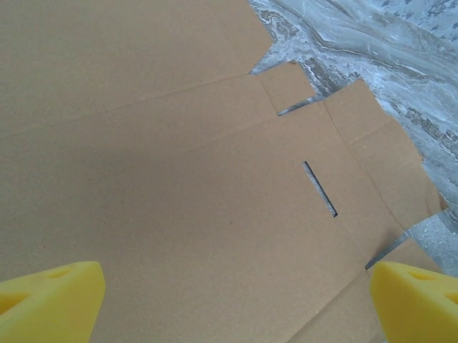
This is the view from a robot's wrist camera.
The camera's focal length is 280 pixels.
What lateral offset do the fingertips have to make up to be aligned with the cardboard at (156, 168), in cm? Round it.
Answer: 6 centimeters to the left.
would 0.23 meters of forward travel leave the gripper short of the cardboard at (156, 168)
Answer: No.
